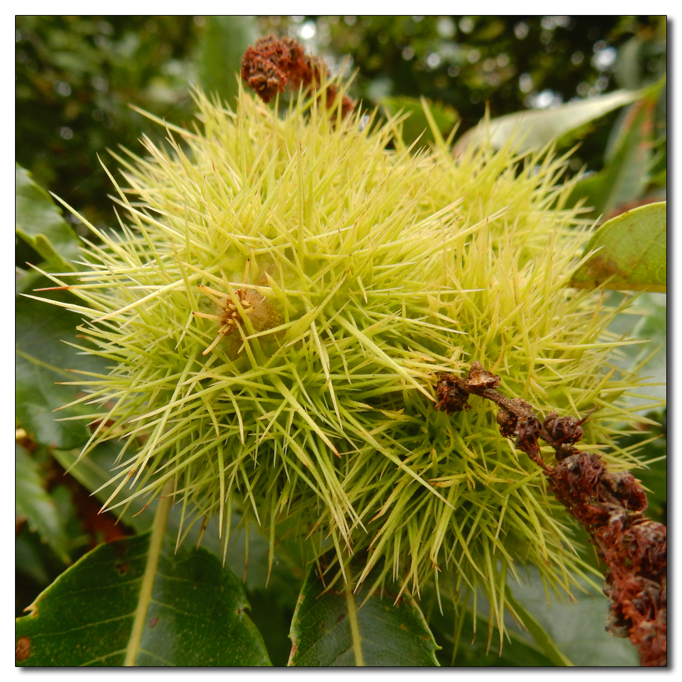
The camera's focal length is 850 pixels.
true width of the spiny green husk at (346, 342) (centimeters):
7
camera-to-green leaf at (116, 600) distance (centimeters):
16
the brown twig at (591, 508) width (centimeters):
1
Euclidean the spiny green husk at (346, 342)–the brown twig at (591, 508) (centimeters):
4
